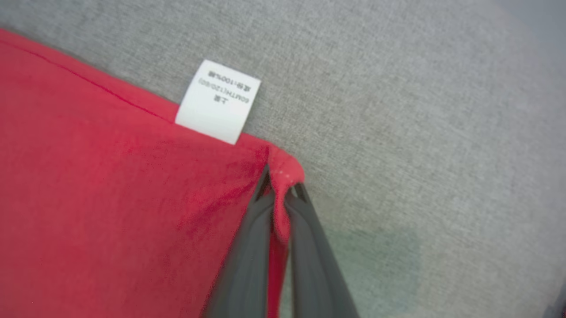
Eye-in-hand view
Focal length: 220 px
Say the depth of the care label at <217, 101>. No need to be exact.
9 centimetres
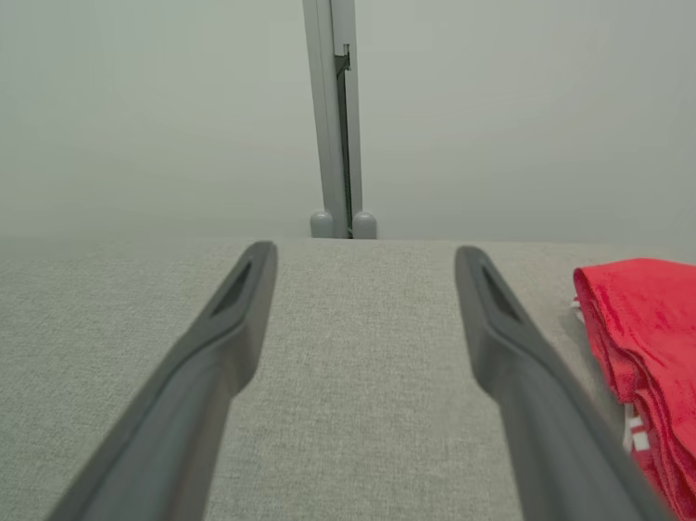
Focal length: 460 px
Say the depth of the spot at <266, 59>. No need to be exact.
63 centimetres
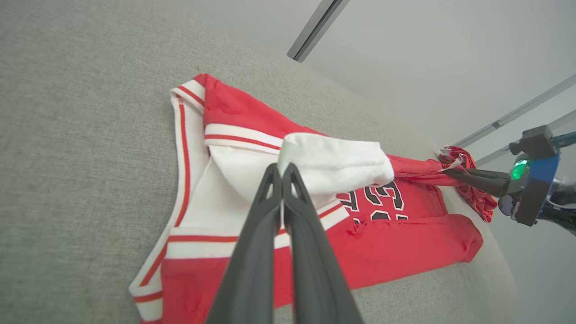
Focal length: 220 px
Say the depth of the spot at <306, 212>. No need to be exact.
8 centimetres
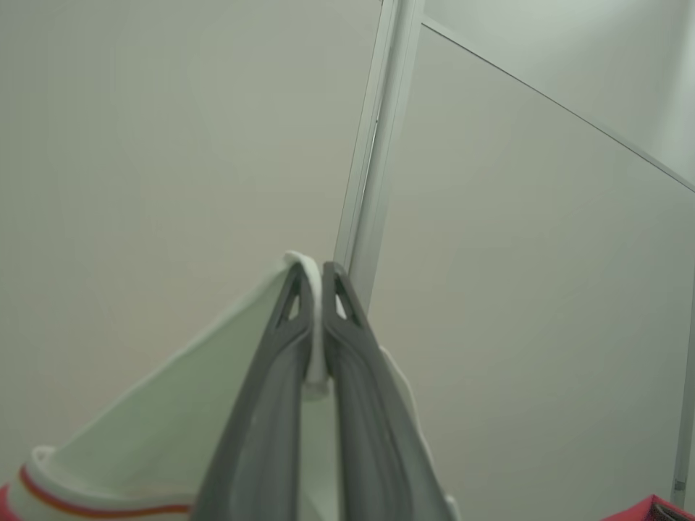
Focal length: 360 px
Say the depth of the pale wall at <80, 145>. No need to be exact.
35 centimetres
